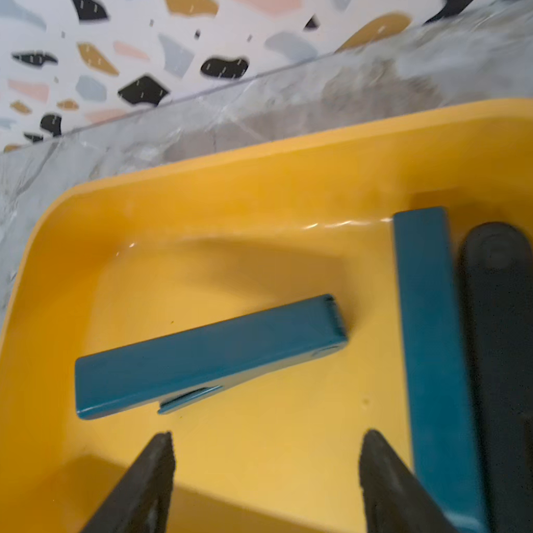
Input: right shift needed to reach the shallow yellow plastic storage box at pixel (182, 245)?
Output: no
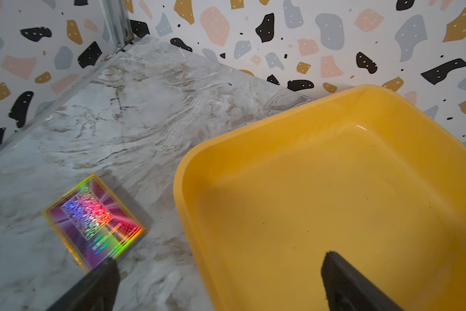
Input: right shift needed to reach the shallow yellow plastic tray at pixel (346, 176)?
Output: yes
